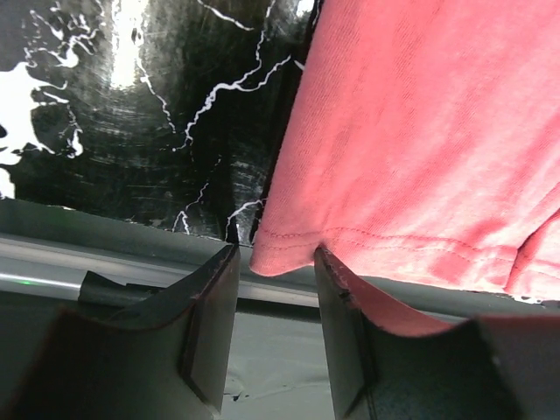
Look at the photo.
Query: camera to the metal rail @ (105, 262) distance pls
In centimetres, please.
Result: 15.2 centimetres
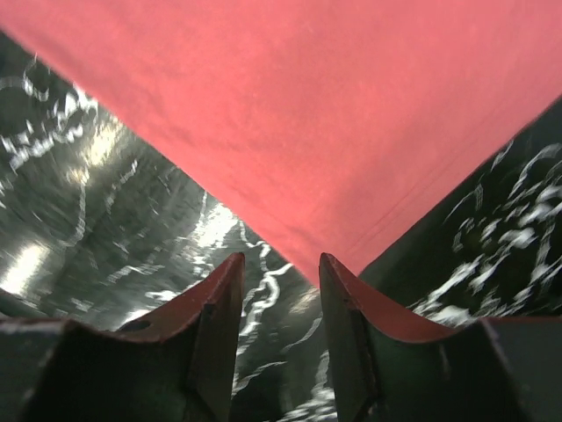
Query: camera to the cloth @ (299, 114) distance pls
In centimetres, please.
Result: 22.1 centimetres
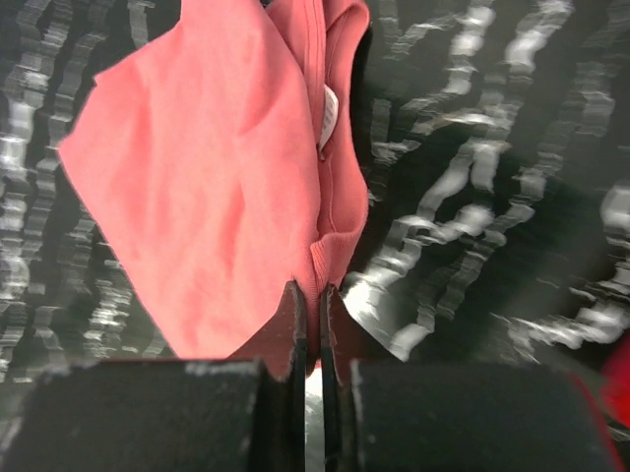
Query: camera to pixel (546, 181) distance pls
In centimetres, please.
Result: 24.5 centimetres
